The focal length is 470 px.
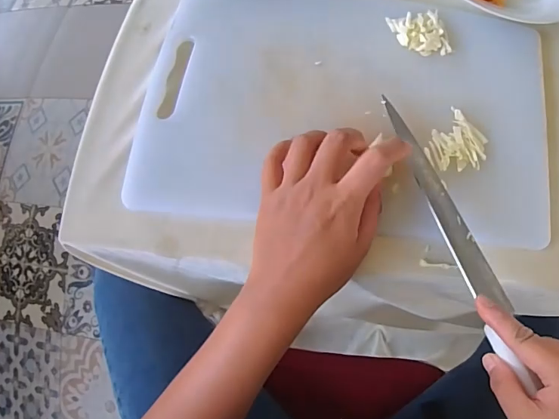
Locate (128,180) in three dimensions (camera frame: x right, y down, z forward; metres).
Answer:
(-0.124, -0.024, 0.361)

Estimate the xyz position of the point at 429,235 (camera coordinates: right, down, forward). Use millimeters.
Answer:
(114, 20, 341)

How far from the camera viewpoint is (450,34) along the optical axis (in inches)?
15.24

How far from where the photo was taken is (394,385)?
0.639 m

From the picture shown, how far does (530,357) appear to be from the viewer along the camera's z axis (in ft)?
0.821

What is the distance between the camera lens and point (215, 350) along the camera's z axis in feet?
1.046

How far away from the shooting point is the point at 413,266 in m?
0.346

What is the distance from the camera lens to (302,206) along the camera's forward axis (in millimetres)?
311

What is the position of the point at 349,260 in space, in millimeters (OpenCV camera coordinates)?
(48, 35, 314)

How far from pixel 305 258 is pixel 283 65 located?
169 millimetres

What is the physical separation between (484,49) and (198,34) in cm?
25.9

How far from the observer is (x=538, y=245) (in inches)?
13.32

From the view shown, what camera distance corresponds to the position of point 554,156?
358mm

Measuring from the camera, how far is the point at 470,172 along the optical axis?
348 mm
